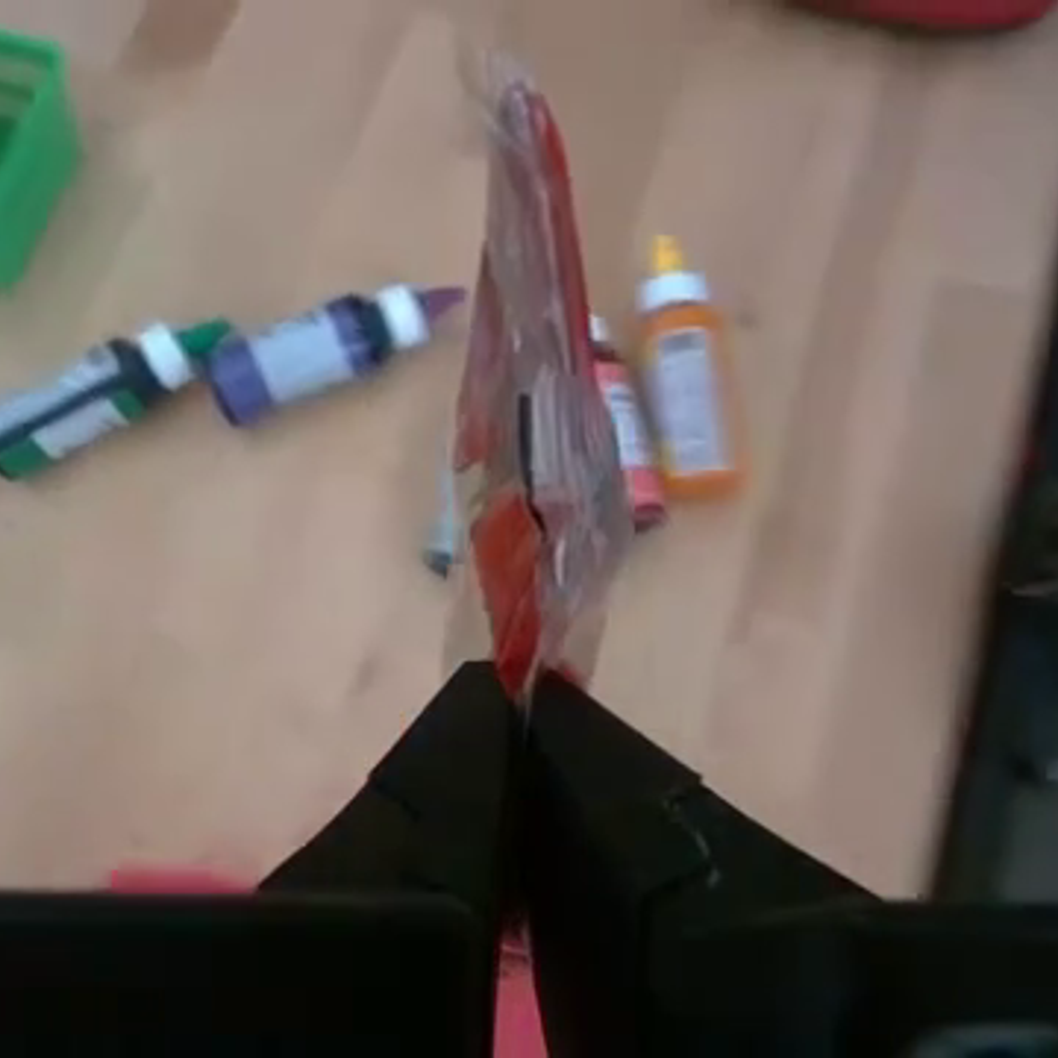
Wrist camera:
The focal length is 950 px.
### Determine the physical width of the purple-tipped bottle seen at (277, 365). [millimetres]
33 millimetres

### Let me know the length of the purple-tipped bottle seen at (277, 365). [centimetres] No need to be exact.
12 centimetres

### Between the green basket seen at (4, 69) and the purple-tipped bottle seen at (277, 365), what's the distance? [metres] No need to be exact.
0.21 metres

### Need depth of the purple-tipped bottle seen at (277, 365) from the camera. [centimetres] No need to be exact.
41 centimetres

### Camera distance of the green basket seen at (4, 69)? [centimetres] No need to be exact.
45 centimetres

